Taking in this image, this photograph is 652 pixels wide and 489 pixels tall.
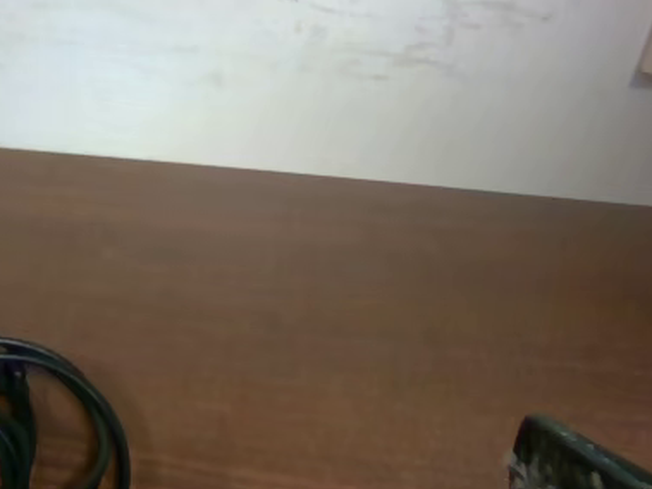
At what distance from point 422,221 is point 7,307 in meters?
0.381

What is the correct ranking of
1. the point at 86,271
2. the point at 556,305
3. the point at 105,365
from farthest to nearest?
1. the point at 556,305
2. the point at 86,271
3. the point at 105,365

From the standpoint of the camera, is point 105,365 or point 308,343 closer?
point 105,365

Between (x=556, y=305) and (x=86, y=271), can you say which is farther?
(x=556, y=305)

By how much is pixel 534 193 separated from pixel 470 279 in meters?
0.222

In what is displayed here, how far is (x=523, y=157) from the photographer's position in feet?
2.083

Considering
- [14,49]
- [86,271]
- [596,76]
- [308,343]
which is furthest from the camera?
[596,76]

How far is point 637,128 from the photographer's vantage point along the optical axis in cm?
62.5

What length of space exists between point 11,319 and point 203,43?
0.336 meters

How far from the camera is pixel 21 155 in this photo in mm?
586

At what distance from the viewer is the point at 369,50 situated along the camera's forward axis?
56.9 cm

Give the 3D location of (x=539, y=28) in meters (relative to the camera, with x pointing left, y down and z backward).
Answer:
(-0.202, -0.208, -0.569)

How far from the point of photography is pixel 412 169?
0.635m

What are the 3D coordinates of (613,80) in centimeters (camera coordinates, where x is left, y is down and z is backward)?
(-28.2, -16.4, -59.9)

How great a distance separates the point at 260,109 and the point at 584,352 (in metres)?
0.374

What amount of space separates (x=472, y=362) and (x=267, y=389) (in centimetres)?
14.2

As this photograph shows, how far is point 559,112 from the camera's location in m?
0.612

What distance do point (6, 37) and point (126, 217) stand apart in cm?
24.5

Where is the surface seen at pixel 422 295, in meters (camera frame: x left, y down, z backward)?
(-0.073, 0.040, -0.453)

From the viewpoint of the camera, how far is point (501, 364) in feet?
1.291

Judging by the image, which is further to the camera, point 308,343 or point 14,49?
point 14,49

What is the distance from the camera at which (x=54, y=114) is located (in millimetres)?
580

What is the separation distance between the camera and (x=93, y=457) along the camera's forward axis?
0.276 metres
